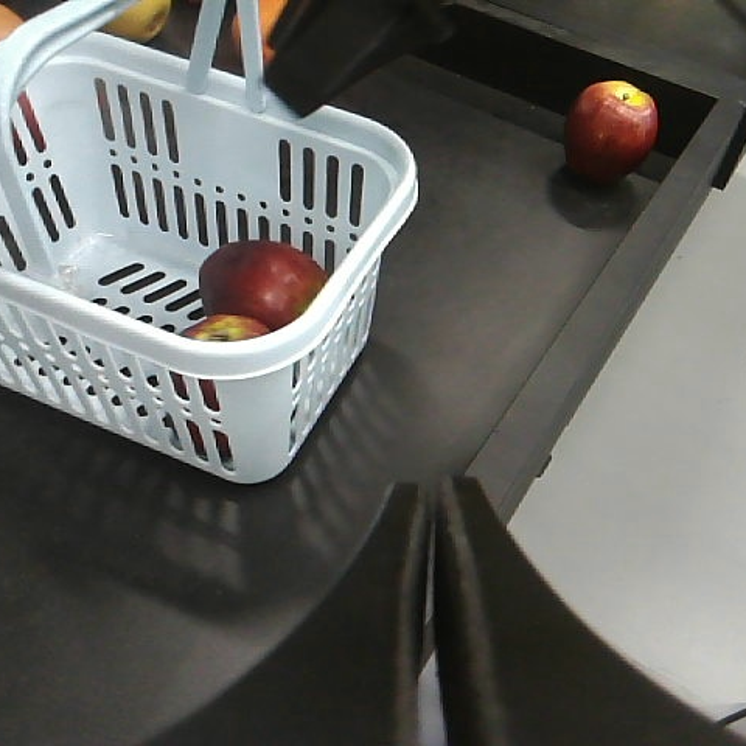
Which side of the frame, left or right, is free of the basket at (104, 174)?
right
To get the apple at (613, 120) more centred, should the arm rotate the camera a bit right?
yes
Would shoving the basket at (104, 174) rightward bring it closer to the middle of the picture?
yes
